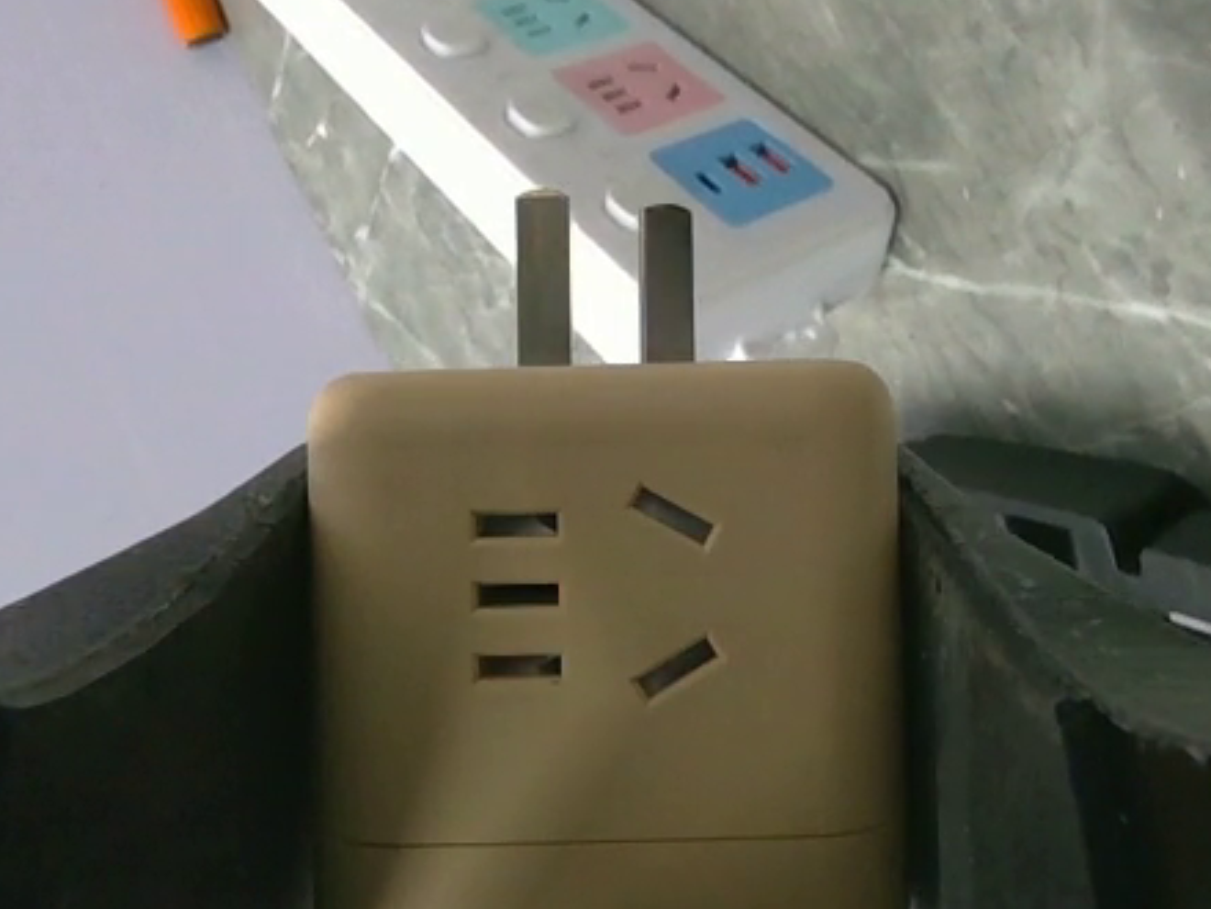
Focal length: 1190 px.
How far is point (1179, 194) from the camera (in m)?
0.229
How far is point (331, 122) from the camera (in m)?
0.619
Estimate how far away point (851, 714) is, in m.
0.108
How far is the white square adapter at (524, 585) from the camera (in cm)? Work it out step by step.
Real size ≈ 5.4 cm
Opposite edges: (314, 590), (894, 578)
Apparent size = sqrt((894 - 314)^2 + (590 - 578)^2) = 580 px
Depth = focal length * real size / apparent size = 1190 * 5.4 / 580 = 11.1 cm
